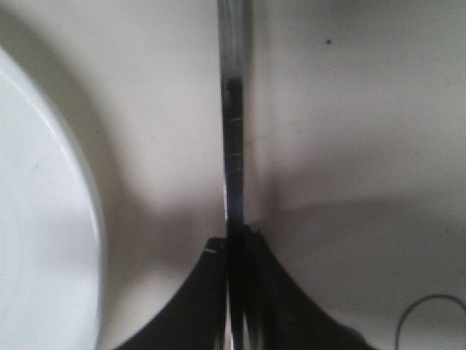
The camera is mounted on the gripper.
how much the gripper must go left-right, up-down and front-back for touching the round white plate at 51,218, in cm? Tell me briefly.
The move is 6.5 cm to the left, 1.0 cm up and 1.2 cm forward.
